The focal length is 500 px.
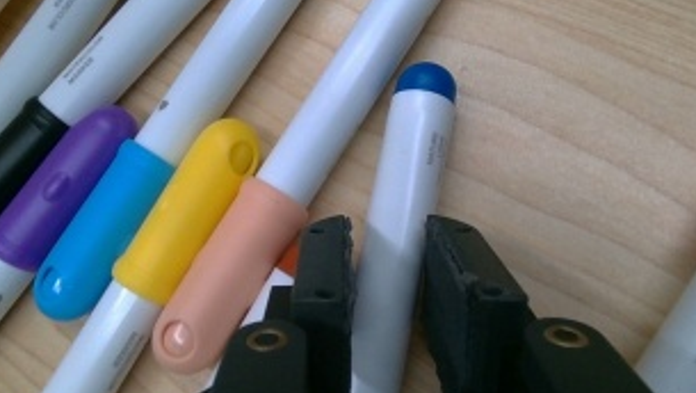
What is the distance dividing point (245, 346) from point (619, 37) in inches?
4.54

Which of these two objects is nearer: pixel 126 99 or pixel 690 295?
pixel 690 295

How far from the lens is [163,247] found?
0.11 metres

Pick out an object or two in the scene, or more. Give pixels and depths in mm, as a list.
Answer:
- blue marker [409, 177]: 92 mm

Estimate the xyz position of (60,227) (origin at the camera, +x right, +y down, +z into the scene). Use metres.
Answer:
(-0.072, 0.008, 0.124)

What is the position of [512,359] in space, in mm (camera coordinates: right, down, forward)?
(24, 24, 70)

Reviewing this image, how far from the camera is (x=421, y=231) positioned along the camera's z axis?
0.09 metres

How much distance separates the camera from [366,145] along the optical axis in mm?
127

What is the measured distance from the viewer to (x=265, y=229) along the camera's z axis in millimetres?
112

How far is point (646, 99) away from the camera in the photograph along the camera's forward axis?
118 millimetres

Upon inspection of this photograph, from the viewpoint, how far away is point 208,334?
10.7 centimetres

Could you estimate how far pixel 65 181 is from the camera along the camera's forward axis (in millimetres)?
124

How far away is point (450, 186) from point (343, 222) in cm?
3.9

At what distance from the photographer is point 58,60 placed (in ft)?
0.47

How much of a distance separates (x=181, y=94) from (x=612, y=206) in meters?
0.11

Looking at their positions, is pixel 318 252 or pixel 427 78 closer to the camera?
pixel 318 252

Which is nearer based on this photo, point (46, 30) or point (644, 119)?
point (644, 119)

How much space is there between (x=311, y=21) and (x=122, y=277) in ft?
0.27
